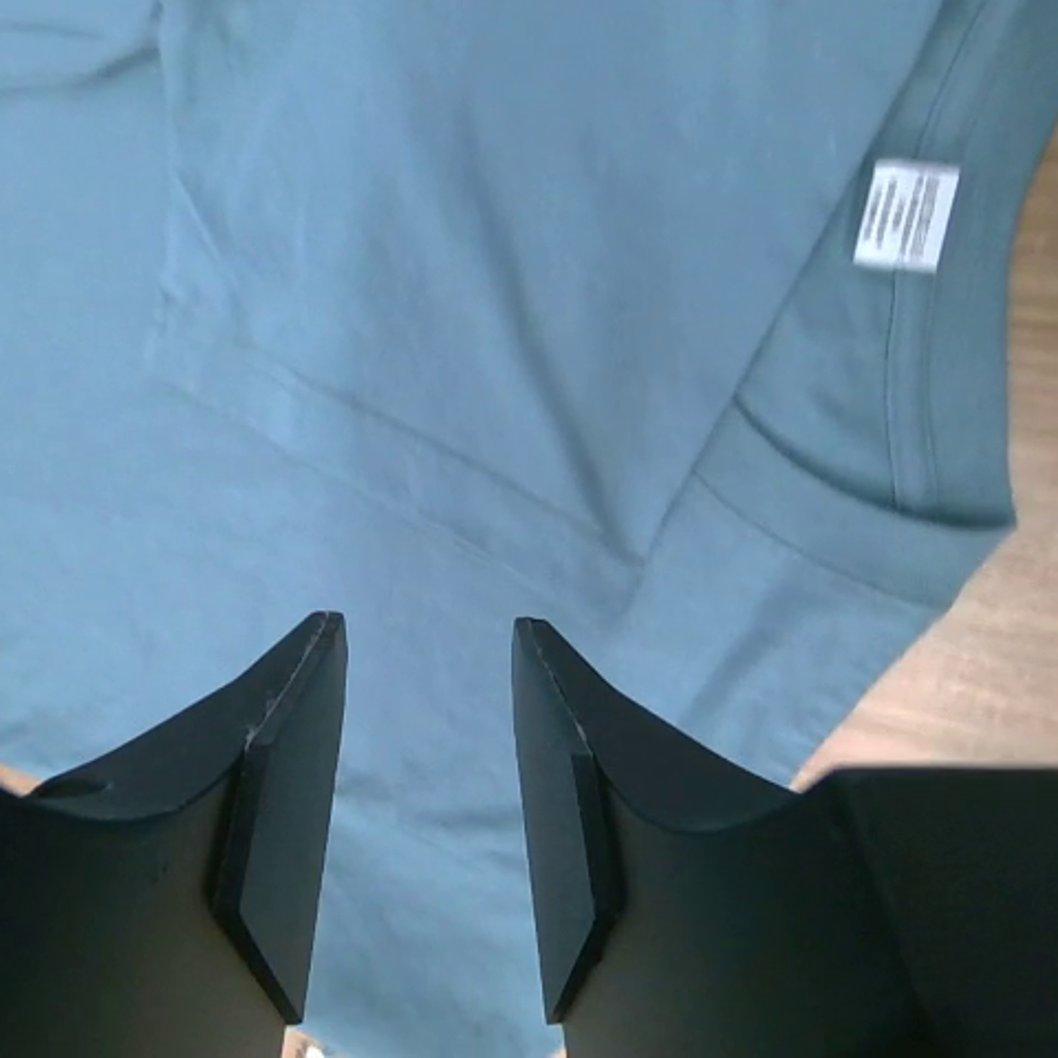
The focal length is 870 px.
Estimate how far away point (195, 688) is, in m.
0.339
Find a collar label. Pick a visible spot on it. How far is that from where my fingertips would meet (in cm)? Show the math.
Where the fingertips would meet: pixel (423, 632), depth ≈ 14.9 cm
Collar label: pixel (907, 214), depth ≈ 23.1 cm
Ahead = object depth - fingertip depth = 23.1 - 14.9 = 8.2 cm
Right of the fingertips ≈ 12.9 cm
Down from the fingertips ≈ -10.2 cm
Distance = sqrt(ahead^2 + right^2 + down^2) = sqrt(8.2^2 + 12.9^2 + (-10.2)^2) = 18.4 cm
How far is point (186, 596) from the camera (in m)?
0.332
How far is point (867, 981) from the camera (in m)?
0.034
